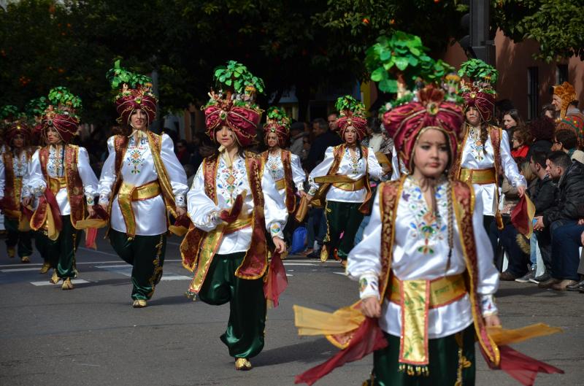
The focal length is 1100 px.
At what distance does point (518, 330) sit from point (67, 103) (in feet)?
30.5

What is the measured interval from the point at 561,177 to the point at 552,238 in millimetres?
706

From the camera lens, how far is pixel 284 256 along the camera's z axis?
902cm

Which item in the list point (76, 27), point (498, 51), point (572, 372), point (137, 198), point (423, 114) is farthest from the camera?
point (76, 27)

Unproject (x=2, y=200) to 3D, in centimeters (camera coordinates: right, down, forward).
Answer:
(-495, 12, 1884)

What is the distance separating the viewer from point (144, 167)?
448 inches

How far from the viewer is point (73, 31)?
113ft

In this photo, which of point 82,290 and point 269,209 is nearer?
point 269,209

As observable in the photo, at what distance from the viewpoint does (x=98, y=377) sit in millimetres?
7969

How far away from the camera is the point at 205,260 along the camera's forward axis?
838 cm

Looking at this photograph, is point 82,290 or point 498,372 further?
point 82,290

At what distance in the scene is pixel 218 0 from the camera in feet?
85.1

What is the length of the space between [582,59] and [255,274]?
1021 centimetres

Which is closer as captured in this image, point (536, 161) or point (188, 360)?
point (188, 360)

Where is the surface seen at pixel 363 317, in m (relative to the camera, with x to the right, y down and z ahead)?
(0.36, 0.62, 5.50)

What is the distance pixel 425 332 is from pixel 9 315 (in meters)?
6.72

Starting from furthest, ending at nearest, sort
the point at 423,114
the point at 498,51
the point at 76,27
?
the point at 76,27 → the point at 498,51 → the point at 423,114

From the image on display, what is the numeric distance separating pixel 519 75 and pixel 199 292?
17.9 m

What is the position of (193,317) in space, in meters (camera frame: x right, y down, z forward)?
(-0.95, 1.20, 10.63)

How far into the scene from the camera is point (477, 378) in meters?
7.76

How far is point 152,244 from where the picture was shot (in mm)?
11547

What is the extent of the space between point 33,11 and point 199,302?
33.2 meters

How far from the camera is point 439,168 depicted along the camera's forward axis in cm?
548
